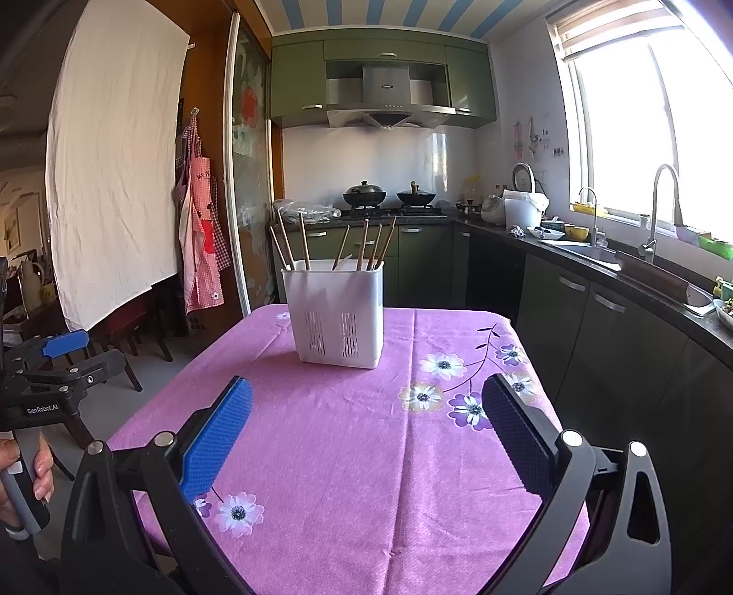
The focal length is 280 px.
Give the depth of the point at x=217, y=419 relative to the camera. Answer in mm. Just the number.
81

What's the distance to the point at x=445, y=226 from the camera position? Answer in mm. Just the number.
1861

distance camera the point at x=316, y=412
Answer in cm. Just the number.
34.1

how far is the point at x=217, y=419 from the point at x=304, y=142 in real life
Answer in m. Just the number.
2.466

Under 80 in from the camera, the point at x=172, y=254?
yes

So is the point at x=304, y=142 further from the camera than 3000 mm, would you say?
no

